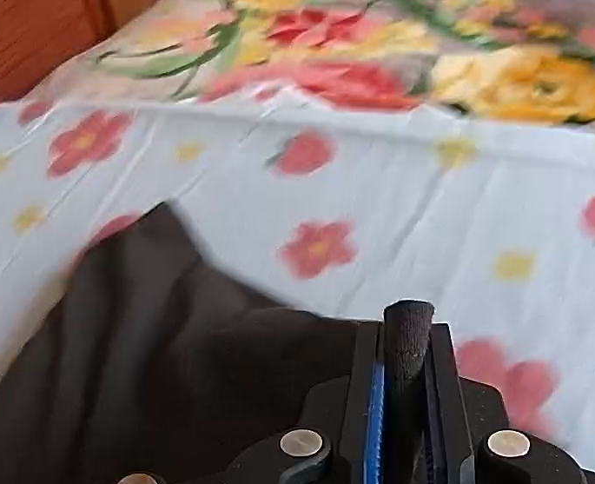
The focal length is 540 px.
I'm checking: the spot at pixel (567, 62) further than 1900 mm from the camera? No.
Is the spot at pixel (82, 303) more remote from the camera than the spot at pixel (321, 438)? Yes.
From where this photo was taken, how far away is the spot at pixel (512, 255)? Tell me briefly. About 222 mm from the camera.
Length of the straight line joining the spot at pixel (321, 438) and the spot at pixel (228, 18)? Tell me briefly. roughly 1165 mm
